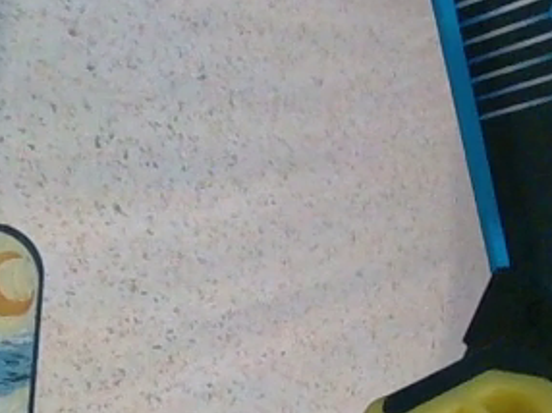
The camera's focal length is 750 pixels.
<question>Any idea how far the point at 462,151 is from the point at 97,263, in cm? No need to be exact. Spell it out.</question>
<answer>forty-one centimetres</answer>
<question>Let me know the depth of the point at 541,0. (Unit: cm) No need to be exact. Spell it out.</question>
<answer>sixty-eight centimetres</answer>
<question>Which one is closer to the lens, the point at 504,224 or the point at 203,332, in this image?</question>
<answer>the point at 203,332</answer>
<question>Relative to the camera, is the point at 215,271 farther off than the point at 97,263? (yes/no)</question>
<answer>yes</answer>
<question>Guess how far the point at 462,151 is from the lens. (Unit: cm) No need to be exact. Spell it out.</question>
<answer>sixty-six centimetres</answer>
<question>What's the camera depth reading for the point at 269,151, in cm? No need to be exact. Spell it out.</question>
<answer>forty-six centimetres</answer>
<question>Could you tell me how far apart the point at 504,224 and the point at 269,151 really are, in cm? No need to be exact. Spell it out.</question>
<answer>thirty-four centimetres</answer>
